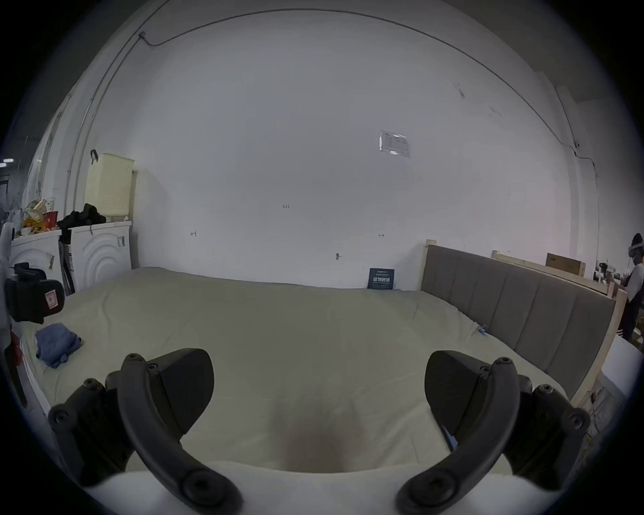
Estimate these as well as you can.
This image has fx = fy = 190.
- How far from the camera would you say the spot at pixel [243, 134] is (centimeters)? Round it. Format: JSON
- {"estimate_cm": 102}
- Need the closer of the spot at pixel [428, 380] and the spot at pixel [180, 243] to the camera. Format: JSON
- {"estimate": "spot at pixel [428, 380]"}
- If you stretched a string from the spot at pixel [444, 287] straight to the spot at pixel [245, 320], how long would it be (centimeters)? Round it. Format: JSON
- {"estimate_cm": 99}
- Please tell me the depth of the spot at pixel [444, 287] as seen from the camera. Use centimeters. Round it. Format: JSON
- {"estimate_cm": 90}
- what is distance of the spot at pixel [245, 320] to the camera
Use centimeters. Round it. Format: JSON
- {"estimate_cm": 64}
